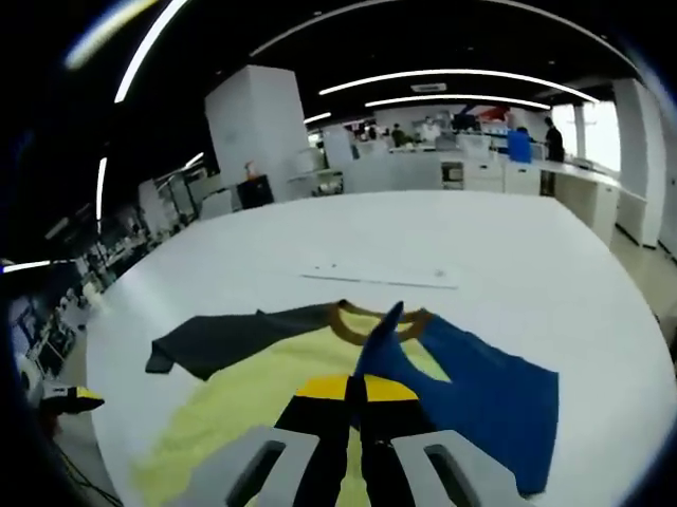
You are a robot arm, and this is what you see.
**Point [526, 150] nearer to the lens than the collar near [349, 314]?**
no

**Is the distance from the camera to the blue sleeve near [481, 386] greater than the distance to the thin pale strip near [381, 277]?**
no

**From the blue sleeve near [481, 386], how far is the thin pale strip near [381, 277]?**
9.5 inches

**the depth at point [396, 299]?**
12.7 inches

